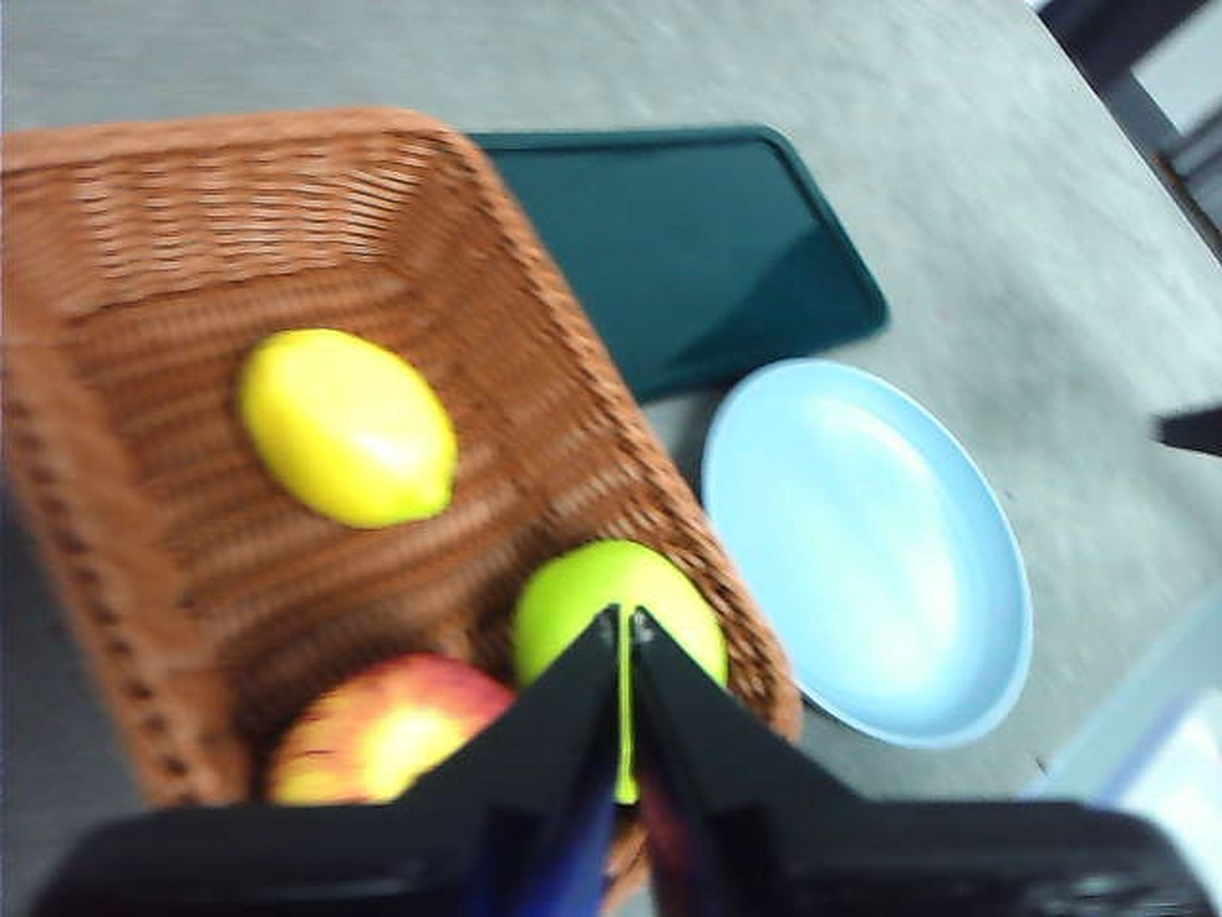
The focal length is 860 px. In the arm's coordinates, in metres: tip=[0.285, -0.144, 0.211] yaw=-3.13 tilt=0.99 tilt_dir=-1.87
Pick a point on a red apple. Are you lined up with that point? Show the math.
Red apple: at (373, 734)
Going straight down, the gripper lands at: (370, 836)
Offset right in the picture ≈ -0.015 m
Offset up in the picture ≈ 0.014 m
Picture right, in the arm's axes = (cos(yaw), sin(yaw)) = (cos(-3.13), sin(-3.13)) = (-1.000, -0.012)
Picture up, in the arm's axes = (-sin(yaw), cos(yaw)) = (0.012, -1.000)
Move = offset right * picture right + offset up * picture up = -0.015 * (-1.000, -0.012) + 0.014 * (0.012, -1.000) = (0.015, -0.014) m
New position = tip + move = (0.285, -0.144) + (0.015, -0.014) = (0.300, -0.158) m
Length of the move = sqrt(0.015^2 + (-0.014)^2) = 0.021 m
Lined up (within 0.02 m)? 0.021 >= 0.02, so no
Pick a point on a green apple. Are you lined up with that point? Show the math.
Green apple: at (659, 583)
Going straight down, the gripper lands at: (370, 836)
Offset right in the picture ≈ 0.071 m
Offset up in the picture ≈ 0.071 m
Picture right, in the arm's axes = (cos(yaw), sin(yaw)) = (cos(-3.13), sin(-3.13)) = (-1.000, -0.012)
Picture up, in the arm's axes = (-sin(yaw), cos(yaw)) = (0.012, -1.000)
Move = offset right * picture right + offset up * picture up = 0.071 * (-1.000, -0.012) + 0.071 * (0.012, -1.000) = (-0.070, -0.072) m
New position = tip + move = (0.285, -0.144) + (-0.070, -0.072) = (0.215, -0.216) m
Length of the move = sqrt((-0.070)^2 + (-0.072)^2) = 0.100 m
Lined up (within 0.02 m)? 0.100 >= 0.02, so no
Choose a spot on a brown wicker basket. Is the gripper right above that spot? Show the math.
Brown wicker basket: at (115, 251)
Going straight down, the gripper lands at: (370, 836)
Offset right in the picture ≈ -0.122 m
Offset up in the picture ≈ 0.178 m
Picture right, in the arm's axes = (cos(yaw), sin(yaw)) = (cos(-3.13), sin(-3.13)) = (-1.000, -0.012)
Picture up, in the arm's axes = (-sin(yaw), cos(yaw)) = (0.012, -1.000)
Move = offset right * picture right + offset up * picture up = -0.122 * (-1.000, -0.012) + 0.178 * (0.012, -1.000) = (0.124, -0.177) m
New position = tip + move = (0.285, -0.144) + (0.124, -0.177) = (0.409, -0.321) m
Length of the move = sqrt(0.124^2 + (-0.177)^2) = 0.216 m
Lined up (within 0.02 m)? 0.216 >= 0.02, so no
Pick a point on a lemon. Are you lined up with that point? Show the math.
Lemon: at (348, 426)
Going straight down, the gripper lands at: (370, 836)
Offset right in the picture ≈ -0.036 m
Offset up in the picture ≈ 0.111 m
Picture right, in the arm's axes = (cos(yaw), sin(yaw)) = (cos(-3.13), sin(-3.13)) = (-1.000, -0.012)
Picture up, in the arm's axes = (-sin(yaw), cos(yaw)) = (0.012, -1.000)
Move = offset right * picture right + offset up * picture up = -0.036 * (-1.000, -0.012) + 0.111 * (0.012, -1.000) = (0.037, -0.111) m
New position = tip + move = (0.285, -0.144) + (0.037, -0.111) = (0.322, -0.255) m
Length of the move = sqrt(0.037^2 + (-0.111)^2) = 0.117 m
Lined up (within 0.02 m)? 0.117 >= 0.02, so no
